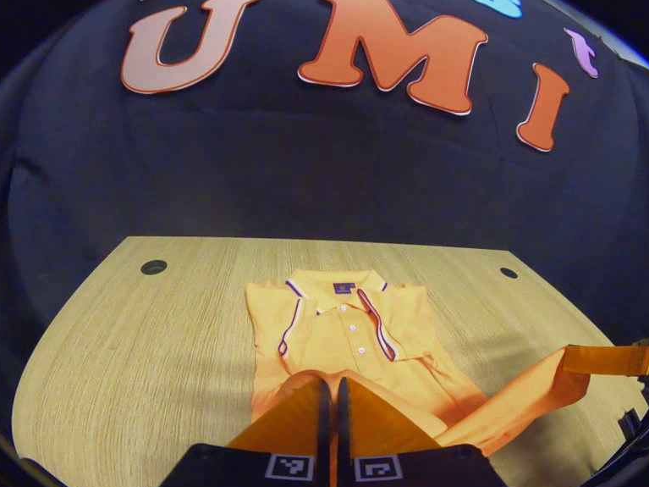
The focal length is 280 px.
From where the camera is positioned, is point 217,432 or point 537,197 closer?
point 217,432

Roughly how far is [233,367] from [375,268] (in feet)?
1.169

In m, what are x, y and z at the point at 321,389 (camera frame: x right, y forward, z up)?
(-0.002, 0.120, -0.084)

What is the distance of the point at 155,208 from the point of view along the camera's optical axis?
540 mm

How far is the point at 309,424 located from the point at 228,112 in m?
0.567

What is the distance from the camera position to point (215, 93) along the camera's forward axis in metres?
0.431

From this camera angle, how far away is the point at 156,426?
0.181 metres

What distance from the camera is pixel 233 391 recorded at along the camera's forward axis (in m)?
0.250

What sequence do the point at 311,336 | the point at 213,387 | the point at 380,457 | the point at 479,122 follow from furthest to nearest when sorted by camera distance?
the point at 479,122 > the point at 311,336 > the point at 213,387 > the point at 380,457

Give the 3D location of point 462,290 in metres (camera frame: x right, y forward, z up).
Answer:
(0.283, 0.496, -0.105)

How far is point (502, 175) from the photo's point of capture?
573mm

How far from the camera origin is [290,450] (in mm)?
67

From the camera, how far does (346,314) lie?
0.394 meters

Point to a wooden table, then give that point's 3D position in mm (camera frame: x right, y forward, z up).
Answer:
(146, 365), at (-228, 255, -168)

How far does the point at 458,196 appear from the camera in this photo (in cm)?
60.7

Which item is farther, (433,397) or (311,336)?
(311,336)

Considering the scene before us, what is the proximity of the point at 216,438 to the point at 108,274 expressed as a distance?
416 mm

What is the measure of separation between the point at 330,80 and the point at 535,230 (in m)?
0.773
